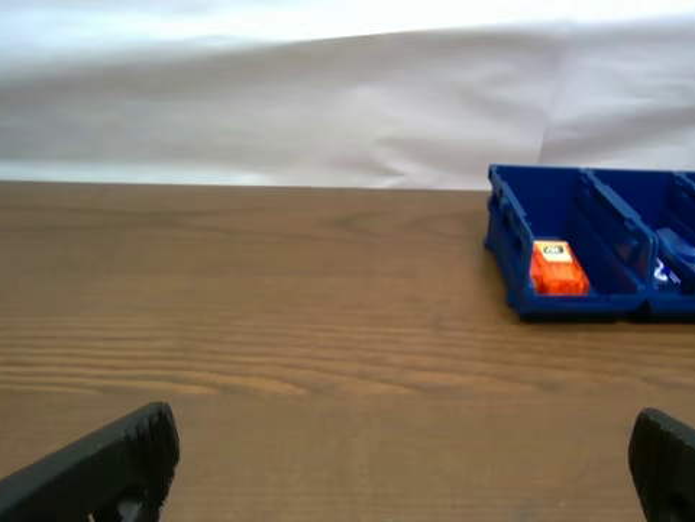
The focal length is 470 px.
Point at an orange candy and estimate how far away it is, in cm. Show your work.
Position in the image: (556, 268)
Edge pixels: (530, 267), (581, 267)
Size in the image = 581 − 530 = 51 px
Physical size ≈ 4.3 cm
Depth = focal length × physical size ÷ size in the image = 470 × 4.3 ÷ 51 = 39.6 cm
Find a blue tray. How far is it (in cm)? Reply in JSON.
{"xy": [521, 276], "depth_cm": 38.6}
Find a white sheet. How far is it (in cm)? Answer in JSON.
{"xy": [303, 100], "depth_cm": 56.5}
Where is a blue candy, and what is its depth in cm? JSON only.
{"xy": [682, 261], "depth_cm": 41.2}
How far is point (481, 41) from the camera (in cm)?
53.5
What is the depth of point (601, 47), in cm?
53.7
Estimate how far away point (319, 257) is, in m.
0.477
